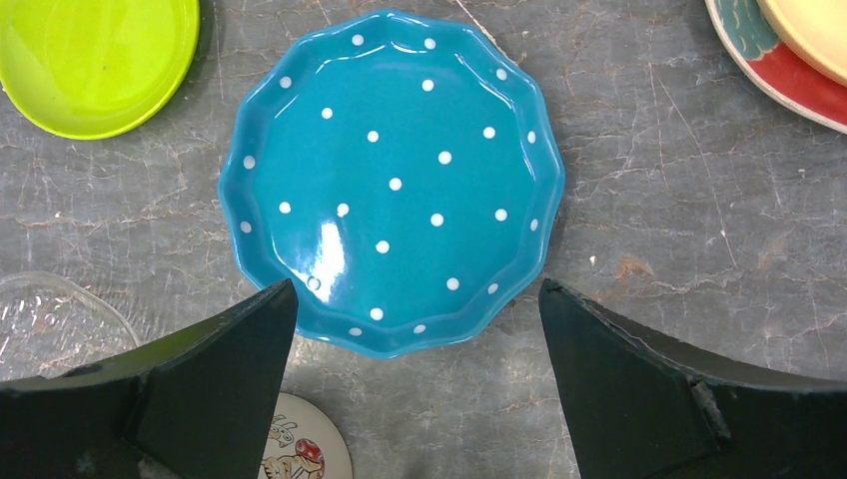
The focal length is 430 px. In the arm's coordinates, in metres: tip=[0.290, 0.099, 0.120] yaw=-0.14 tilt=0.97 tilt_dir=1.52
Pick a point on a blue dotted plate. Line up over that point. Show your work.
Blue dotted plate: at (393, 185)
Spot straight below the gripper: (441, 283)
Error right in the image ≈ -0.028 m
Error up in the image ≈ 0.059 m
Image right, in the arm's axes = (cos(yaw), sin(yaw)) = (cos(-0.14), sin(-0.14)) = (0.990, -0.140)
Image up, in the arm's axes = (-sin(yaw), cos(yaw)) = (0.140, 0.990)
Move = error right × image right + error up × image up = -0.028 × (0.990, -0.140) + 0.059 × (0.140, 0.990) = (-0.019, 0.062) m
New position = tip + move = (0.290, 0.099) + (-0.019, 0.062) = (0.271, 0.161) m
Distance to move = √((-0.019)² + 0.062²) = 0.065 m
Lined up to begin with (within 0.02 m)? 0.065 ≥ 0.02, so no
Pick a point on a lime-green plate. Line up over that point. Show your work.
Lime-green plate: at (95, 54)
Spot straight below the gripper: (441, 283)
Error right in the image ≈ -0.237 m
Error up in the image ≈ 0.157 m
Image right, in the arm's axes = (cos(yaw), sin(yaw)) = (cos(-0.14), sin(-0.14)) = (0.990, -0.140)
Image up, in the arm's axes = (-sin(yaw), cos(yaw)) = (0.140, 0.990)
Move = error right × image right + error up × image up = -0.237 × (0.990, -0.140) + 0.157 × (0.140, 0.990) = (-0.213, 0.189) m
New position = tip + move = (0.290, 0.099) + (-0.213, 0.189) = (0.077, 0.288) m
Distance to move = √((-0.213)² + 0.189²) = 0.285 m
Lined up to begin with (within 0.02 m)? 0.285 ≥ 0.02, so no
